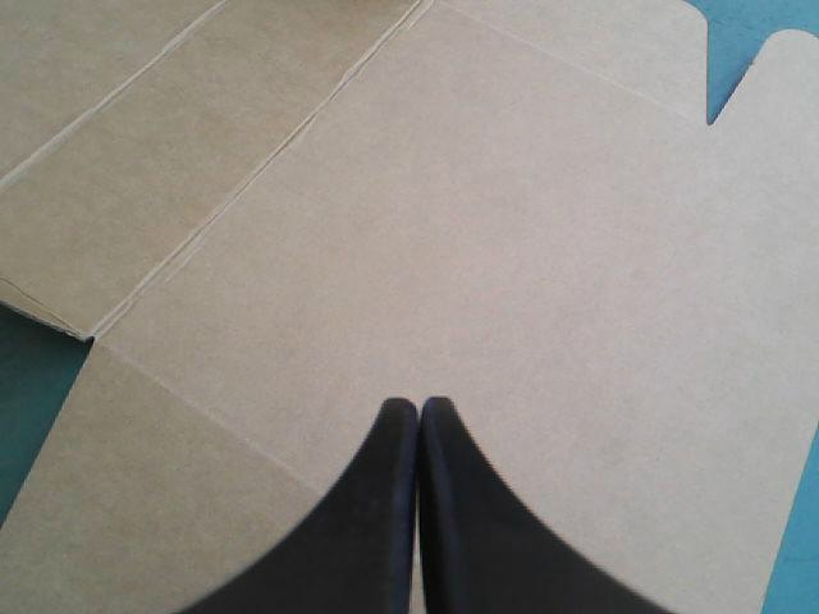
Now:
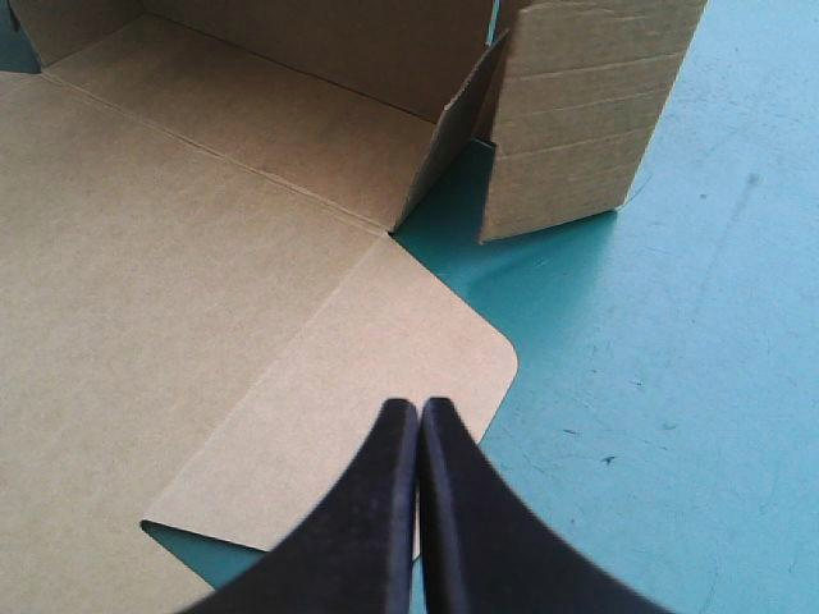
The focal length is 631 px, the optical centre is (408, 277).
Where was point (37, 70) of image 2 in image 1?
out of view
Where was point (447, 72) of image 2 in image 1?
out of view
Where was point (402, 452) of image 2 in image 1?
on the gripper
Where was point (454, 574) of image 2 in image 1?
on the gripper
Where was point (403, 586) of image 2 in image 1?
on the gripper
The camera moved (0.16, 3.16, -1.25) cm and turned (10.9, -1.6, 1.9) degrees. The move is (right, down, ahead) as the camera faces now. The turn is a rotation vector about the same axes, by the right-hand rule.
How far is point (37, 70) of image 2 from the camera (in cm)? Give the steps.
Same point in image 1: out of view, so can't triangulate
Depth by eye ≈ 42.7 cm
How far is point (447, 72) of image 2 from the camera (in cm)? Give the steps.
Same point in image 1: out of view, so can't triangulate
Depth by eye ≈ 38.1 cm
